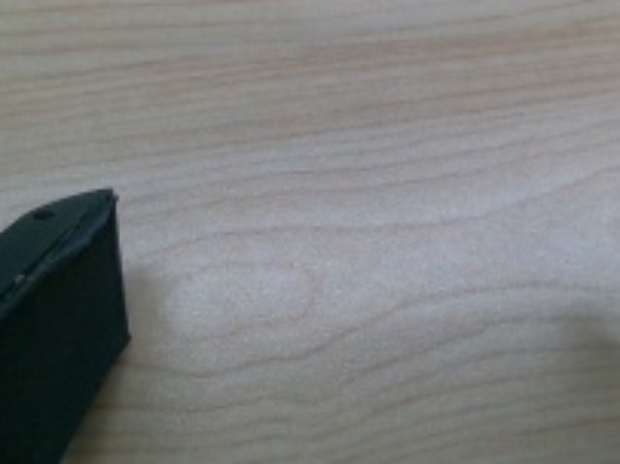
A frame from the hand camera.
Pixel (450,35) further away than pixel (597,422)? (yes/no)
yes
How far from the camera would you say pixel (609,377) is? Report lengths in m. A rough figure will do.
0.10 m
Measure the straight-line distance from pixel (597,422) to pixel (450,35). Report lengths in m. A rough figure will do.
0.07 m
